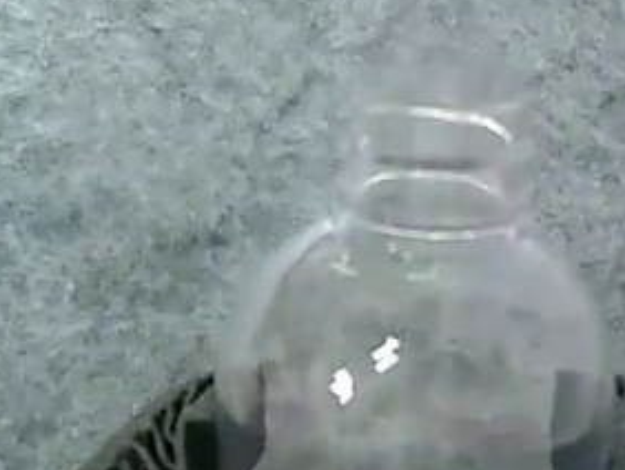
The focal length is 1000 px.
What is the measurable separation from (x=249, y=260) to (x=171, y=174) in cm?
3.2

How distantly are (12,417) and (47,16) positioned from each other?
0.380ft

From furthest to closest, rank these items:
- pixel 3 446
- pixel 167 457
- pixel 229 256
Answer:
pixel 229 256
pixel 3 446
pixel 167 457

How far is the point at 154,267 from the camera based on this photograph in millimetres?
247

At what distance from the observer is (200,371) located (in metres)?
0.23

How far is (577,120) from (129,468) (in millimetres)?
214

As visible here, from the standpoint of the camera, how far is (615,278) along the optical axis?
0.851ft

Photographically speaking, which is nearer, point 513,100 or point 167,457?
point 167,457

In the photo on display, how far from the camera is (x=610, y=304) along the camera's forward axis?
25.5 cm

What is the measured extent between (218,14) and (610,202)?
125 millimetres

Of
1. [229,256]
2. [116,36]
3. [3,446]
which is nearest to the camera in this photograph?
[3,446]

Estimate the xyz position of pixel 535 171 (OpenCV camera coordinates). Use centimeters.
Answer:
(6.2, -1.8, 27.6)

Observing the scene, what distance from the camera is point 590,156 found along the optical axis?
28.1cm

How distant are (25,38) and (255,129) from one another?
66 millimetres

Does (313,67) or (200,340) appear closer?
(200,340)

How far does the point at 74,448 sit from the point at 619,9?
213 mm

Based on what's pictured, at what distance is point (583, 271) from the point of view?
260 mm

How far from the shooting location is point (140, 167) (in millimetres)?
262

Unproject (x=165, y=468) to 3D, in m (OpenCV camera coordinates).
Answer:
(-0.015, 0.024, 0.106)

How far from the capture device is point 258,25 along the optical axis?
29.3 cm

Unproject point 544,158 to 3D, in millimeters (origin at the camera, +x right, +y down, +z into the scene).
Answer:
(66, -22, 279)

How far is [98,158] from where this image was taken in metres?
0.26

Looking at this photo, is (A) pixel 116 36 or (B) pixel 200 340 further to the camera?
(A) pixel 116 36
